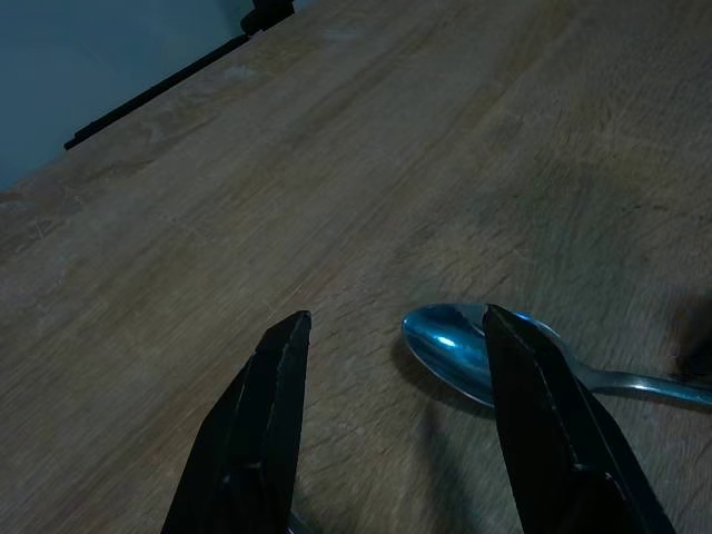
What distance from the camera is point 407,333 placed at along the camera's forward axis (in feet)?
0.544

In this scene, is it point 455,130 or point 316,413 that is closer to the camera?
point 316,413

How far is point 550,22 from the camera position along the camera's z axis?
0.346 meters

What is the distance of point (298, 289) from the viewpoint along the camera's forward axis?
0.698 feet

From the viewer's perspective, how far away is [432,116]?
0.288 meters

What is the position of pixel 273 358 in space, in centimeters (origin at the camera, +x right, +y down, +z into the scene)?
(-1.6, 1.8, 8.5)

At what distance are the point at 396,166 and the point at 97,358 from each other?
18.0 centimetres

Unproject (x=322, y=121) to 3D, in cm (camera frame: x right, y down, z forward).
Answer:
(-2.5, -9.6, 30.5)

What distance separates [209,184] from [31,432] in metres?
0.156

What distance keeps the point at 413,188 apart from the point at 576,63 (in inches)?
6.28

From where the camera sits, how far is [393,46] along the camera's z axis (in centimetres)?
36.0

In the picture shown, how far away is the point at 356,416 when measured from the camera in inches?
6.62

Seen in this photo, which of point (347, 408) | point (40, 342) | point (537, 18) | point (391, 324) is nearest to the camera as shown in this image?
point (347, 408)

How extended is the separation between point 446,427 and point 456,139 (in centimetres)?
17.3

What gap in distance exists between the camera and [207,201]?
26.8 cm

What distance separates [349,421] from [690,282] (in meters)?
0.147

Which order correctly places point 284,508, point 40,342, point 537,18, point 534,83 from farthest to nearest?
1. point 537,18
2. point 534,83
3. point 40,342
4. point 284,508

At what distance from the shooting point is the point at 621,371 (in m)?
0.163

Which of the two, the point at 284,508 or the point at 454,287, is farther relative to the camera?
the point at 454,287

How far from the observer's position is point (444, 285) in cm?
20.1

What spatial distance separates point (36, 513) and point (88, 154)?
0.807 feet

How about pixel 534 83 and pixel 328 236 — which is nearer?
pixel 328 236

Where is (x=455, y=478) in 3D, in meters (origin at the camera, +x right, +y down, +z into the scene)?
(0.032, 0.071, 0.149)
